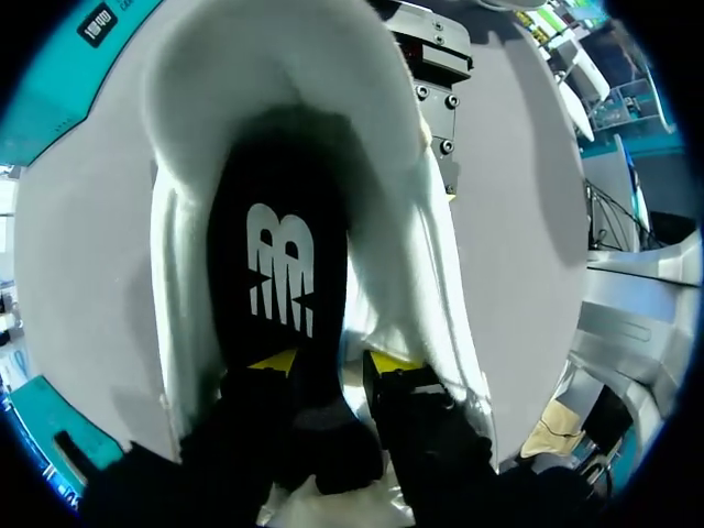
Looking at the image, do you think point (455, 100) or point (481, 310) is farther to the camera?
point (481, 310)

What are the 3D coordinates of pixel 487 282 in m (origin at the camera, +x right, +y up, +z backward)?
(0.108, -0.014, -0.151)

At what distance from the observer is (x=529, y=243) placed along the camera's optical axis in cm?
15.5

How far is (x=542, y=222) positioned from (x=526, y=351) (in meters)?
0.13

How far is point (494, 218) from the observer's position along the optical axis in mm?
148

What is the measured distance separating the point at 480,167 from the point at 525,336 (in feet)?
0.52

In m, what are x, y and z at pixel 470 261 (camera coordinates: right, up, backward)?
(0.089, 0.002, -0.148)

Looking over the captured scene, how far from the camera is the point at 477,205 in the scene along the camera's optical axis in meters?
0.14

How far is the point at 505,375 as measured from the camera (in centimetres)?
16.6

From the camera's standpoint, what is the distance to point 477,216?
0.15m

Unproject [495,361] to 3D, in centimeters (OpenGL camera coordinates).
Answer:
(13.4, -8.7, -16.1)

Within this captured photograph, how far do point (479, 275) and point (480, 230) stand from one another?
3.3 cm

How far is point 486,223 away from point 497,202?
0.02m

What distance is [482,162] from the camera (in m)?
0.14

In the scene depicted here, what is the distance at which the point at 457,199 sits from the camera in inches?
5.60

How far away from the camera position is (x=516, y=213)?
151 mm

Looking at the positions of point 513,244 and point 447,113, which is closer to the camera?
point 447,113

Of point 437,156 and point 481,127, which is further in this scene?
point 481,127

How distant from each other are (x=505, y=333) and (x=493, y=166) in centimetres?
14.0

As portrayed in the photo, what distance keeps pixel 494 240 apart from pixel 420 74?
0.13m

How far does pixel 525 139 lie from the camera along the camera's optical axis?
147 mm
